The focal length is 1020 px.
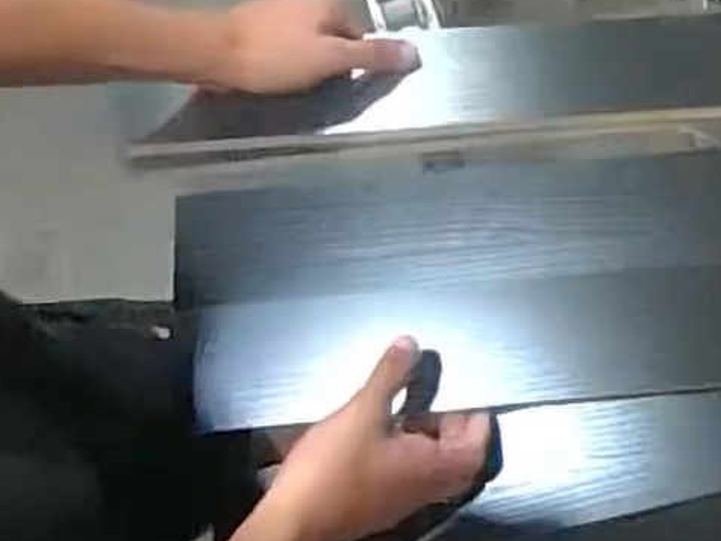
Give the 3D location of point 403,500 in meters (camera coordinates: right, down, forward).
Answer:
(0.030, 0.138, 0.632)

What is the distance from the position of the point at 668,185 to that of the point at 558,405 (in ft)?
0.57

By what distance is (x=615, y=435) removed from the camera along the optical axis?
2.296 ft

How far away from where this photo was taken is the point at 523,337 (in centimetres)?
71.1

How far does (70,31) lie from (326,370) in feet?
0.88

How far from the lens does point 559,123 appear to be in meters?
0.69

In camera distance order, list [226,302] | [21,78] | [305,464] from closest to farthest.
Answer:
[305,464], [21,78], [226,302]

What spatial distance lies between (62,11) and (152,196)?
41.43 inches

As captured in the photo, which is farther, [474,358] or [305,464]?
[474,358]

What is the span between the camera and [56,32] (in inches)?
25.14

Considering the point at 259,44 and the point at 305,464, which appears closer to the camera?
the point at 305,464

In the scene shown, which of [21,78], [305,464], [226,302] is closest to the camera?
[305,464]

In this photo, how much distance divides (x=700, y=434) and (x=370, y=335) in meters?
0.24

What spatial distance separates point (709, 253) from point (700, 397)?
10.2 cm

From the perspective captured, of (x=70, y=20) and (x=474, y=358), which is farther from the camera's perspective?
(x=474, y=358)

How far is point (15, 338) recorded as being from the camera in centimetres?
68.7

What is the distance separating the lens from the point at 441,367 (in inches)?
28.03

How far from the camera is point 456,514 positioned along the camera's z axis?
715 millimetres

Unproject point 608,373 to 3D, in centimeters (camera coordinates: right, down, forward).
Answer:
(17.4, 7.3, 70.1)

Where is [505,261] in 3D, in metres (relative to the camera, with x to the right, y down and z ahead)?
(0.103, -0.007, 0.713)

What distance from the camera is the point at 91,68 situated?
0.67 m

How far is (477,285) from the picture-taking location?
0.72 meters

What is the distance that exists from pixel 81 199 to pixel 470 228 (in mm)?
1069
